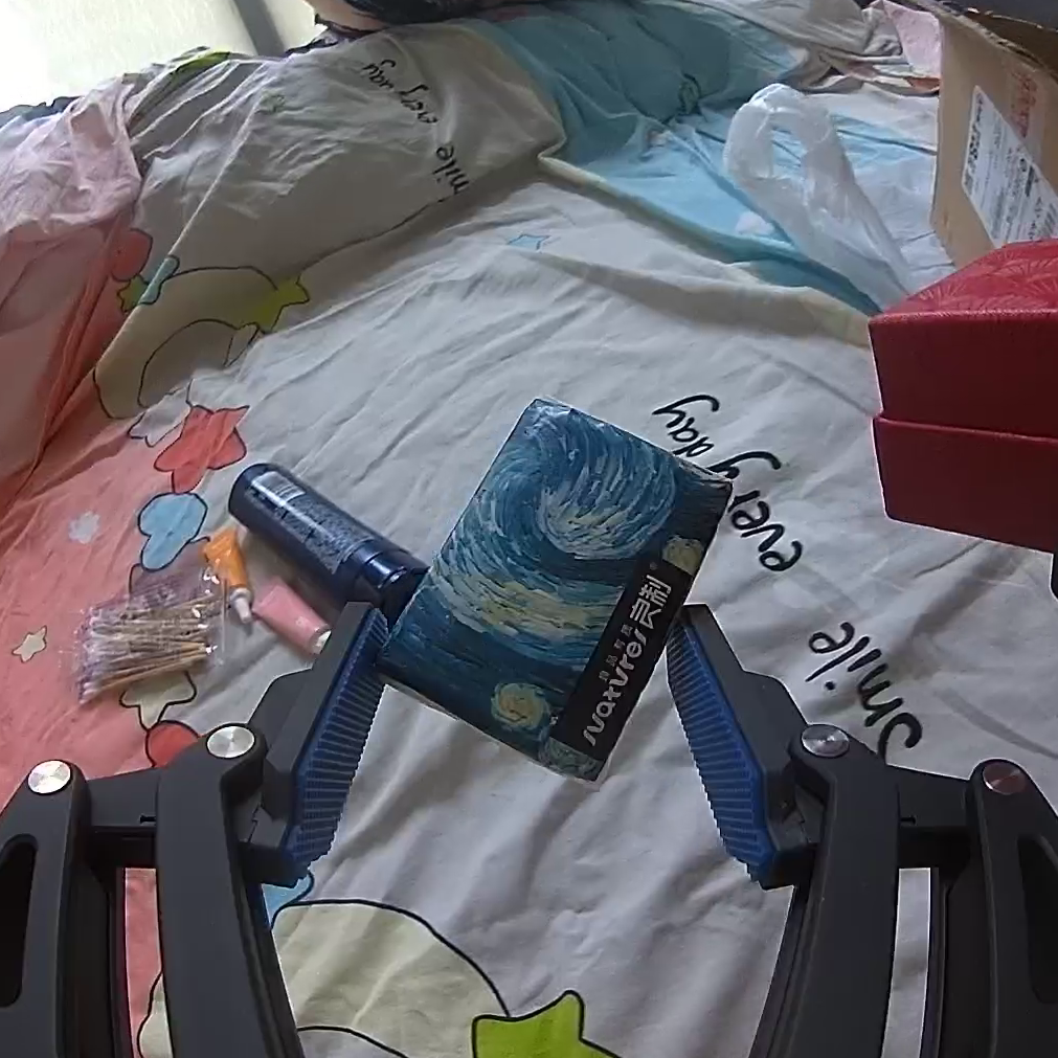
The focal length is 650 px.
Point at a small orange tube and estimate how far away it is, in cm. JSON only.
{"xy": [227, 581], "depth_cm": 31.2}
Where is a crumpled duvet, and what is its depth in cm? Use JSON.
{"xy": [131, 209], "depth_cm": 46.9}
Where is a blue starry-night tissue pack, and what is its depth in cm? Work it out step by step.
Position in the image: (559, 576)
Edge pixels: (451, 529), (665, 640)
Apparent span = √((665 - 451)² + (640 - 529)²) = 241 px
True span ≈ 4.4 cm
Depth = focal length × true span / apparent span = 650 × 4.4 / 241 = 11.9 cm
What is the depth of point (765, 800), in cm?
6.9
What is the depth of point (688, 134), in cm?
51.4
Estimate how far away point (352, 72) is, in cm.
50.5
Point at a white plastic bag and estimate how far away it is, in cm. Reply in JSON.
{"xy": [810, 188], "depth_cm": 32.0}
